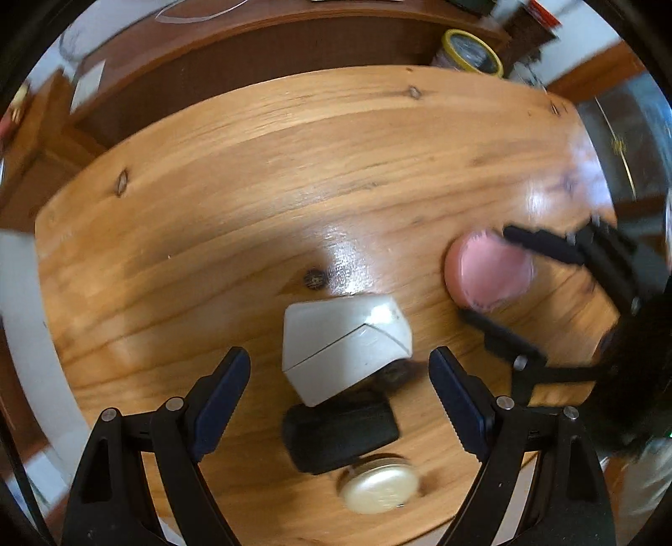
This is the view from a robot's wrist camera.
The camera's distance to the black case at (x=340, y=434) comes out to 10.7 centimetres.
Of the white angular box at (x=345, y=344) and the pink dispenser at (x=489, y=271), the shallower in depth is the white angular box.
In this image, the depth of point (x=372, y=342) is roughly 10.9 centimetres.
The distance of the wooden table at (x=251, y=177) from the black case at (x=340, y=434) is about 13.6 centimetres.
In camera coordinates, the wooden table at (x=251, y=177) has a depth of 12.2 centimetres.
